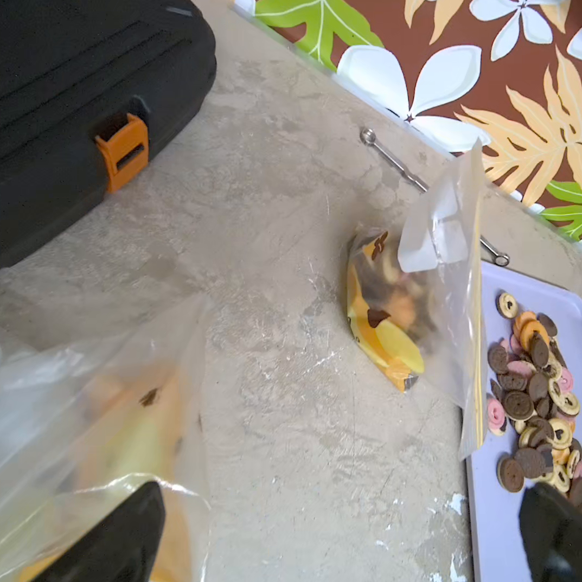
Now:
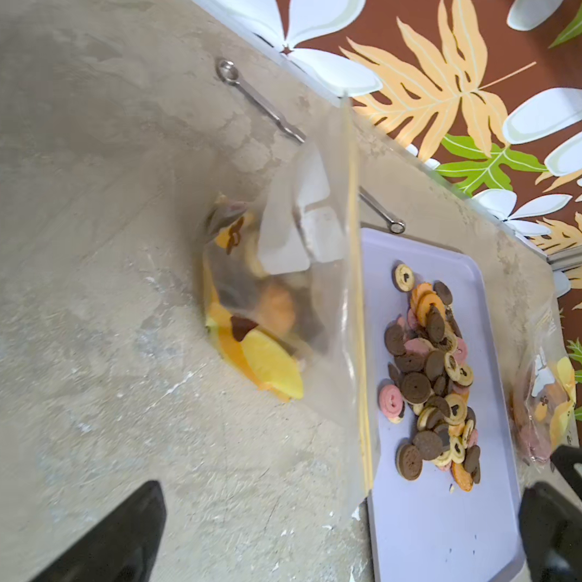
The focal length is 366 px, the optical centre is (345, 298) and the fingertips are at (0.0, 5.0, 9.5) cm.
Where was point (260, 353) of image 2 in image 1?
[390, 337]
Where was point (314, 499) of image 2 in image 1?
[422, 482]
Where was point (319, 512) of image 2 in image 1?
[425, 494]
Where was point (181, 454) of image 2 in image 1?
[324, 412]
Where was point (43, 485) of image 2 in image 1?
[242, 408]
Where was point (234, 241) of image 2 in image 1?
[379, 249]
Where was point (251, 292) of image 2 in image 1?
[385, 290]
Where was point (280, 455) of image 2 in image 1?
[395, 435]
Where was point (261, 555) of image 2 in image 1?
[377, 513]
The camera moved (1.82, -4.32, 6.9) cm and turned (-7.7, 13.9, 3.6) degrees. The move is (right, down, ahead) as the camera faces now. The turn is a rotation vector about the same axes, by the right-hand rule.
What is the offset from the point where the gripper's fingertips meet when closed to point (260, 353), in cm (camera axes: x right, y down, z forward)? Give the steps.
Same point in image 1: (390, 337)
Lens distortion: small
With the camera's turn undone = (390, 337) rotated by (7.7, -13.9, -3.6) degrees = (301, 287)
Disparity in y = 287 - 353 = -66 px
Pixels from centre = 287 - 298 = -11 px
Depth = (focal length * move down - pixels from centre * move ahead) / disparity = (366 * (-4.32) - (-11) * 6.9) / (-66) = (-1581.12 - (-75.9)) / (-66) = -1505.22 / (-66) = 22.8 cm
Right of the camera ≈ -5.3 cm
Down from the camera ≈ 3.2 cm
From the fingertips = (right, down, depth) - fingertips = (-5.3, 3.2, 22.8) - (0.0, 5.0, 9.5) = (-5.3, -1.8, 13.3) cm
Between the fingers? no
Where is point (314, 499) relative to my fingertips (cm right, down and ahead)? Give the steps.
Same point in image 1: (422, 482)
Lens distortion: small
With the camera's turn undone = (422, 482) rotated by (7.7, -13.9, -3.6) degrees = (339, 418)
Disparity in y = 418 - 499 = -81 px
Pixels from centre = 418 - 298 = 120 px
Depth = (focal length * move down - pixels from centre * move ahead) / disparity = (366 * (-4.32) - 120 * 6.9) / (-81) = (-1581.12 - 828) / (-81) = -2409.12 / (-81) = 29.7 cm
Right of the camera ≈ -2.5 cm
Down from the camera ≈ 15.3 cm
From the fingertips = (right, down, depth) - fingertips = (-2.5, 15.3, 29.7) - (0.0, 5.0, 9.5) = (-2.5, 10.3, 20.2) cm
Between the fingers? no
